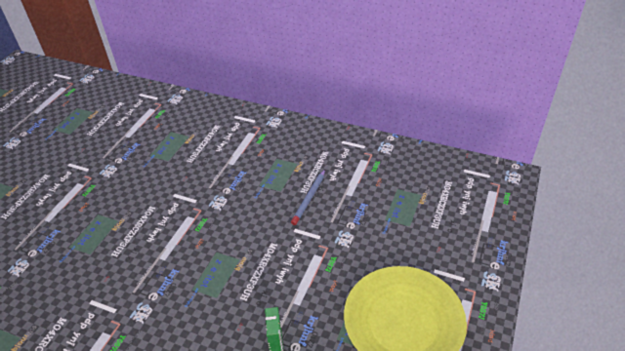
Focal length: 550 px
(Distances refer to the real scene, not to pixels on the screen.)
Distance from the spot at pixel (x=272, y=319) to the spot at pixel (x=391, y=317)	0.172 m
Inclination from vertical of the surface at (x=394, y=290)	65°
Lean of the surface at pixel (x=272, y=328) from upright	89°
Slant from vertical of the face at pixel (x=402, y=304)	90°
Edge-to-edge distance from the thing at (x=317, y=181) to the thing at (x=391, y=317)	0.154 m
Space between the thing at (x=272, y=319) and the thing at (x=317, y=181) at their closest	0.190 m
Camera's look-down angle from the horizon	45°
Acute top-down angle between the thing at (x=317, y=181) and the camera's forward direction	26°
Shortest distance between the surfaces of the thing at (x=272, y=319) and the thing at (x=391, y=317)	0.085 m
